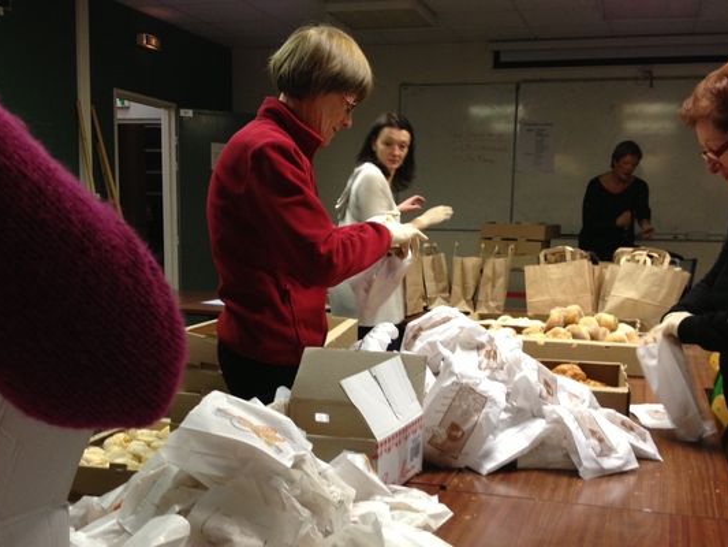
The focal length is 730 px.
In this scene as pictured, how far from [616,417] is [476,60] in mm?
5307

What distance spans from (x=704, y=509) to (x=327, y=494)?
28.4 inches

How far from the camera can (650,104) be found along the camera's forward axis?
19.6ft

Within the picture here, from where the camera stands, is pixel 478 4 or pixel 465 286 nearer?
pixel 465 286

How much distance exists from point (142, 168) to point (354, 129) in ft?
7.45

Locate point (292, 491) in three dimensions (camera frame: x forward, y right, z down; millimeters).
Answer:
(916, -89, 274)

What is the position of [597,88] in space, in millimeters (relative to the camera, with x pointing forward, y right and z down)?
(6080, 1973, -1563)

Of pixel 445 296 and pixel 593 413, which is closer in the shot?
pixel 593 413

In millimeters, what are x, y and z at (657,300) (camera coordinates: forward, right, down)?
(2750, 1124, 102)

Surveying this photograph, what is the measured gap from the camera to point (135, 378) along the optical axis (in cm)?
46

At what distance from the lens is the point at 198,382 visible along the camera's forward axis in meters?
1.83

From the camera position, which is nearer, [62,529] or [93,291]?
[93,291]

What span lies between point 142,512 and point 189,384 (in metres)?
0.96

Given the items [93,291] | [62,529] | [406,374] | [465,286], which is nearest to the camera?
[93,291]

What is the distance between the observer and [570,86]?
6144mm

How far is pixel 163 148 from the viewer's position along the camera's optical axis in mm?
6281

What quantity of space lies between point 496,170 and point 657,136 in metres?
1.36

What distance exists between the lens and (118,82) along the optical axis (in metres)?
5.31

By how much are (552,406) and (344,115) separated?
80 centimetres

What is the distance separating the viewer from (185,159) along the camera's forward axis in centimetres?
622

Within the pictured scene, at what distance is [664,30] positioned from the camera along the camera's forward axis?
5680 millimetres

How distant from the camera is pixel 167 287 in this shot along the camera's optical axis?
48 cm

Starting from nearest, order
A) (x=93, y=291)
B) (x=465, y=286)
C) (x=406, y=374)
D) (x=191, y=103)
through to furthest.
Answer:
1. (x=93, y=291)
2. (x=406, y=374)
3. (x=465, y=286)
4. (x=191, y=103)
